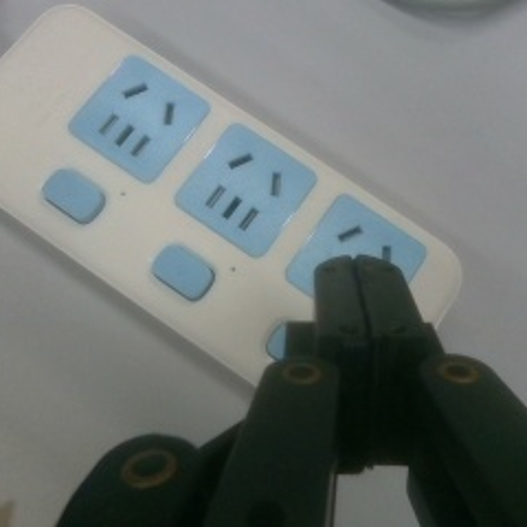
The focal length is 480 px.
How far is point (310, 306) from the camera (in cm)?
14.6
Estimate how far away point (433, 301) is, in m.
0.150
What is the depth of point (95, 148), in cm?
15.1
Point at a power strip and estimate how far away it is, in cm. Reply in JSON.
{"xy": [141, 172], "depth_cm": 15.1}
